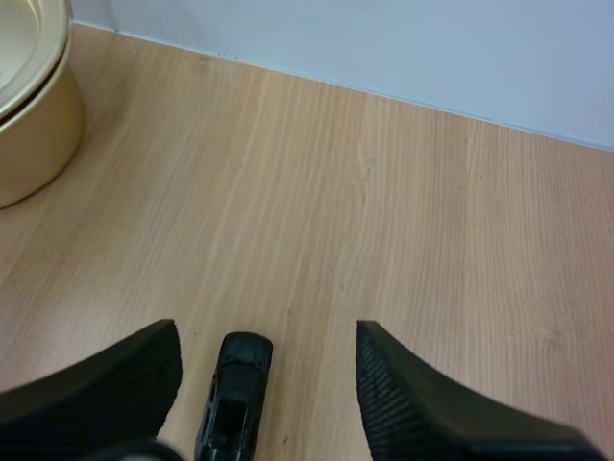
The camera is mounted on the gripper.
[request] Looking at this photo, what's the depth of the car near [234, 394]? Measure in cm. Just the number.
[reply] 17.4
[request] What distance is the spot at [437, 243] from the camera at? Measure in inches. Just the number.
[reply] 9.7
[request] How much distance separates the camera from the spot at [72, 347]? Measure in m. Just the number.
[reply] 0.197
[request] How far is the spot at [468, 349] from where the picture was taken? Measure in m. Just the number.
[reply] 0.219
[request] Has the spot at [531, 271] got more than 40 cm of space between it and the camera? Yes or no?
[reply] No.
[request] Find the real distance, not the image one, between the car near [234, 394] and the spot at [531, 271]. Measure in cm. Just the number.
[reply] 20.4
